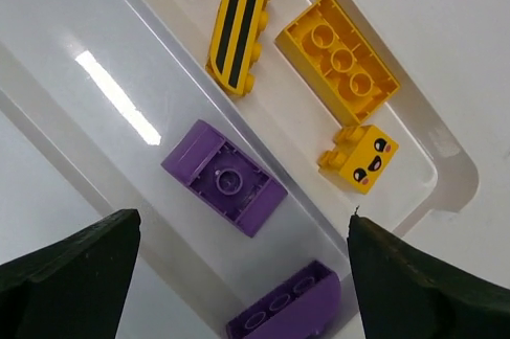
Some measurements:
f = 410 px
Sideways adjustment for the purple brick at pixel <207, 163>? Left: 0.018 m.
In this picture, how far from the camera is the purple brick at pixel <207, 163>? 0.199 m.
